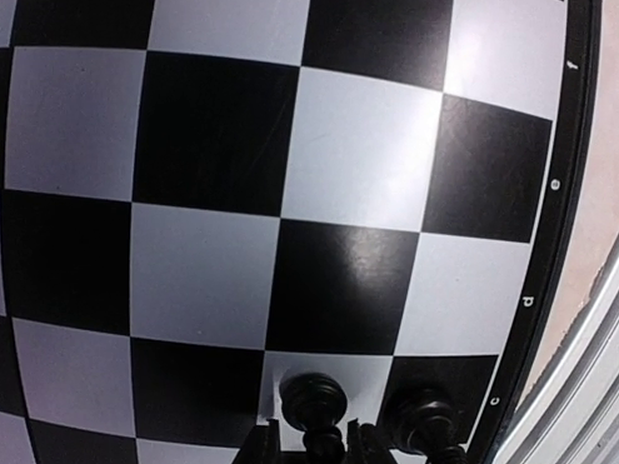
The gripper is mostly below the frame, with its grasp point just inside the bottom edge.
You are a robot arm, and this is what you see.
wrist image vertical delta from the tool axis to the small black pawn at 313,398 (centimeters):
0.7 up
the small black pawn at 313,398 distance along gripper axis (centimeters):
0.8
